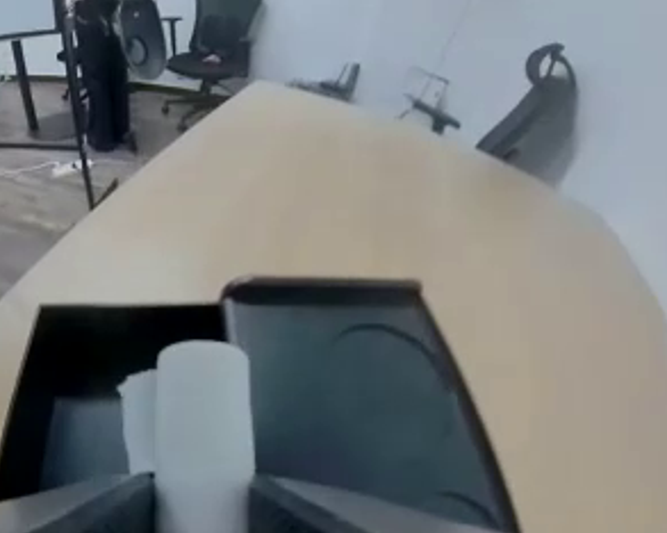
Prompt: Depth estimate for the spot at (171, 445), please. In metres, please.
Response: 0.090

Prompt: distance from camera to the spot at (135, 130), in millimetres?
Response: 2153

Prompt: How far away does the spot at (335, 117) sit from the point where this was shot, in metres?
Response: 0.809

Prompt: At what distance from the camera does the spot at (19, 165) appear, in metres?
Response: 1.550

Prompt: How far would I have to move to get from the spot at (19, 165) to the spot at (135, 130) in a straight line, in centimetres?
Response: 87.2

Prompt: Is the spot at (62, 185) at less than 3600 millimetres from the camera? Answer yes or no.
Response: Yes.

